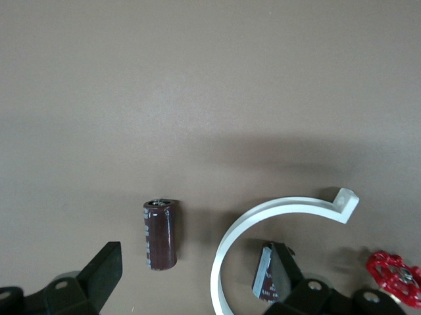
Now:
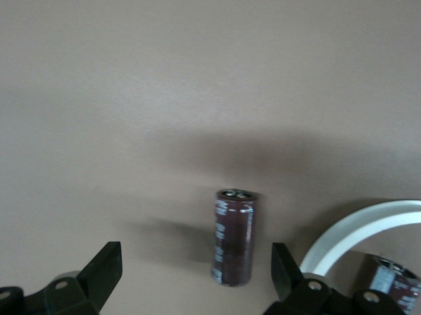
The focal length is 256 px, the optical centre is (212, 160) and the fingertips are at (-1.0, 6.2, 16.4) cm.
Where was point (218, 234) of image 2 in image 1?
[145, 232]
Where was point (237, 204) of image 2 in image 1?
[158, 210]
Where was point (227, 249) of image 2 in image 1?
[151, 243]
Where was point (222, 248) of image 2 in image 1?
[149, 242]
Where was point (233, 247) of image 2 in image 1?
[156, 241]
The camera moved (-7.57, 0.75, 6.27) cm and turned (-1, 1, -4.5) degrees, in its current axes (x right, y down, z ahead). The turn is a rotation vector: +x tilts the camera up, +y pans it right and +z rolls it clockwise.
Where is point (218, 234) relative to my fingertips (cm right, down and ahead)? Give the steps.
In image 1: (145, 232)
Lens distortion: small
Corrected for the turn = (145, 232) rotated by (1, -1, 4.5) degrees = (135, 222)
Shift in x = 135 - 218 = -83 px
Pixels from centre = 135 - 212 = -77 px
Depth = (focal length * move right - pixels from centre * move ahead) / shift = (256 * (-7.57) - (-77) * 6.27) / (-83) = (-1937.92 - (-482.79)) / (-83) = -1455.13 / (-83) = 17.5 cm
Right of the camera = (x - centre x) * depth / focal length = (218 - 212) * 17.5 / 256 = 0.4 cm
Down from the camera = (y - centre y) * depth / focal length = (234 - 160) * 17.5 / 256 = 5.1 cm
From the fingertips = (right, down, depth) - fingertips = (0.4, 5.1, 17.5) - (-1.0, 6.2, 16.4) = (1.4, -1.1, 1.1) cm
Between the fingers? maybe
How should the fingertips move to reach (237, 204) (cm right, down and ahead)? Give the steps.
In image 1: (158, 210)
Lens distortion: small
Corrected for the turn = (158, 210) rotated by (1, -1, 4.5) degrees = (150, 201)
Shift in x = 150 - 237 = -87 px
Pixels from centre = 150 - 212 = -62 px
Depth = (focal length * move right - pixels from centre * move ahead) / shift = (256 * (-7.57) - (-62) * 6.27) / (-87) = (-1937.92 - (-388.74)) / (-87) = -1549.18 / (-87) = 17.8 cm
Right of the camera = (x - centre x) * depth / focal length = (237 - 212) * 17.8 / 256 = 1.7 cm
Down from the camera = (y - centre y) * depth / focal length = (204 - 160) * 17.8 / 256 = 3.1 cm
From the fingertips = (right, down, depth) - fingertips = (1.7, 3.1, 17.8) - (-1.0, 6.2, 16.4) = (2.7, -3.1, 1.4) cm
Between the fingers? no
